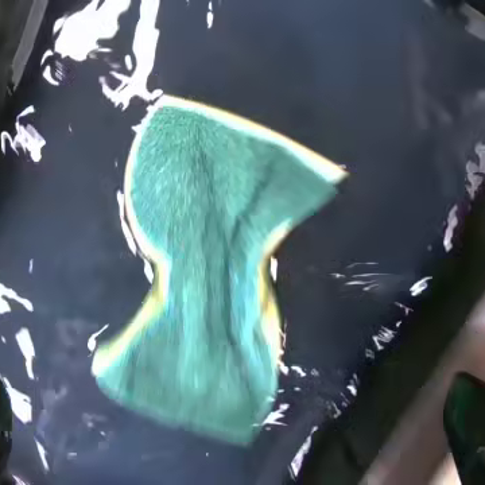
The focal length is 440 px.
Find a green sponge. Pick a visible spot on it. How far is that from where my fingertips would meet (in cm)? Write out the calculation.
Where the fingertips would meet: at (223, 398), depth ≈ 9.5 cm
Green sponge: at (206, 282), depth ≈ 15.1 cm
Ahead = object depth - fingertip depth = 15.1 - 9.5 = 5.6 cm
Right of the fingertips ≈ -0.6 cm
Down from the fingertips ≈ -2.0 cm
Distance = sqrt(ahead^2 + right^2 + down^2) = sqrt(5.6^2 + (-0.6)^2 + (-2.0)^2) = 6.0 cm
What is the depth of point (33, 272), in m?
0.17
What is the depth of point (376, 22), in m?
0.15
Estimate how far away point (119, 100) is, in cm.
15.8
